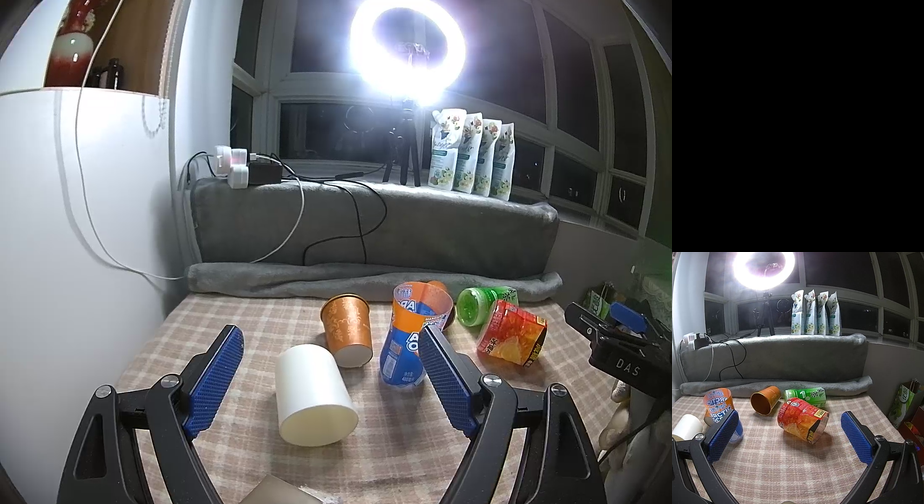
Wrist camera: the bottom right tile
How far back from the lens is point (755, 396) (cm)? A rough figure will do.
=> 35 centimeters.
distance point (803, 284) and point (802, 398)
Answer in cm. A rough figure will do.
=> 110 centimeters.
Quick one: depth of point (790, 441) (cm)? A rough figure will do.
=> 26 centimeters.
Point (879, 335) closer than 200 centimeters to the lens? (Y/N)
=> Y.
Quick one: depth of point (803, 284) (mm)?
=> 927 millimeters.
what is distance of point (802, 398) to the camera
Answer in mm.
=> 339 millimeters.
